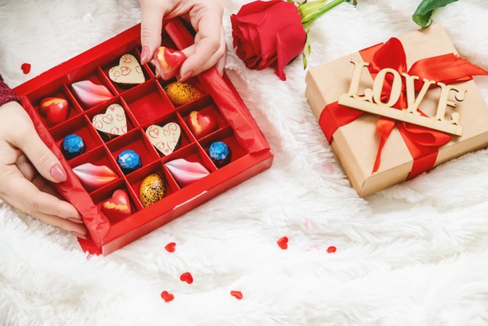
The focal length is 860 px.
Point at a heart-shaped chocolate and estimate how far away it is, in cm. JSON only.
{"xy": [165, 137], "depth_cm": 78.2}
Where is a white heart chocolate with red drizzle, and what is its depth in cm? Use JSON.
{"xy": [127, 71], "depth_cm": 79.4}
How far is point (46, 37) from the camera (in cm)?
83.7
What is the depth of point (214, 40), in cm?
77.6
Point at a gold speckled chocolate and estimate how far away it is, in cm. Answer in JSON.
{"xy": [182, 92], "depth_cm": 78.8}
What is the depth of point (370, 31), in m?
0.841
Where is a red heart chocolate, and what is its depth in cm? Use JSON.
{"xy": [117, 206], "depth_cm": 75.9}
